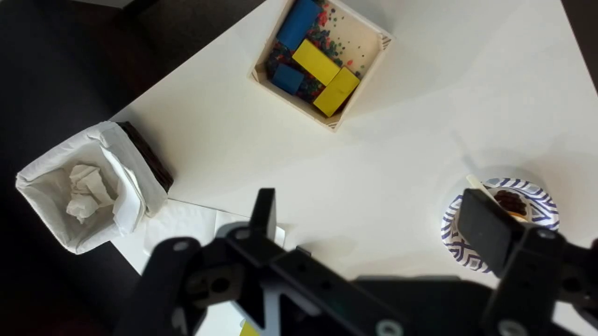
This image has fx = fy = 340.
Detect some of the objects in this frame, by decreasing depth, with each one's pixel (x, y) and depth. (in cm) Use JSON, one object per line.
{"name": "white paper sheet", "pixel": [176, 218], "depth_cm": 58.5}
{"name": "crumpled white tissue", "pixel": [89, 193], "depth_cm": 55.0}
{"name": "white paper sheet", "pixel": [129, 208], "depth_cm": 48.6}
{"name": "white plastic utensil", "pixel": [473, 180], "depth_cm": 47.5}
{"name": "blue block", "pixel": [286, 78], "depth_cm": 46.1}
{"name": "yellow block", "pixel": [330, 99], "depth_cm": 45.8}
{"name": "patterned paper plate", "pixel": [544, 212], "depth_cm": 45.4}
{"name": "yellow block", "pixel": [311, 58], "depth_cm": 44.4}
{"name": "wooden box", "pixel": [360, 45], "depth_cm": 44.2}
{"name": "blue block", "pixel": [303, 13], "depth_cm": 43.0}

